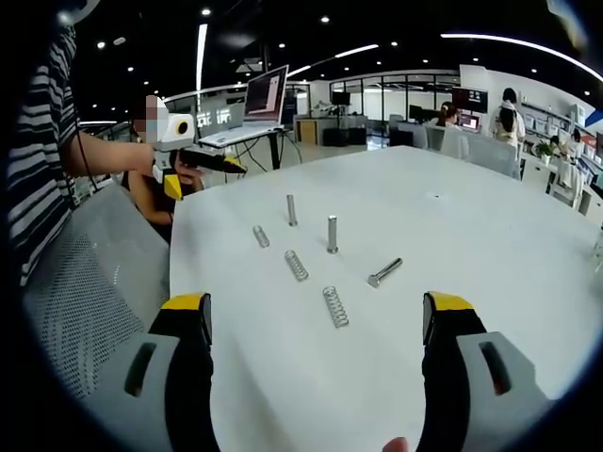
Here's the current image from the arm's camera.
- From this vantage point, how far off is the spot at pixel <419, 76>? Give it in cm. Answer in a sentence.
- The spot at pixel <419, 76> has a depth from the camera of 382.2 cm.
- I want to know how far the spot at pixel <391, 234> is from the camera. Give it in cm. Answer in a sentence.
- The spot at pixel <391, 234> lies at roughly 35.8 cm from the camera.
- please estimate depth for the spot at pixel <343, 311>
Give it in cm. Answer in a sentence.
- From the lens, the spot at pixel <343, 311> is about 21.4 cm away.
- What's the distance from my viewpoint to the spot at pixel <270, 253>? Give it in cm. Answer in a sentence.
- The range from the camera to the spot at pixel <270, 253> is 32.6 cm.
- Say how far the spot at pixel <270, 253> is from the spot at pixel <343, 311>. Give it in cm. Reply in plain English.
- Straight-line distance, the spot at pixel <270, 253> to the spot at pixel <343, 311>: 16.1 cm.
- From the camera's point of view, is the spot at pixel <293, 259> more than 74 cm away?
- nope
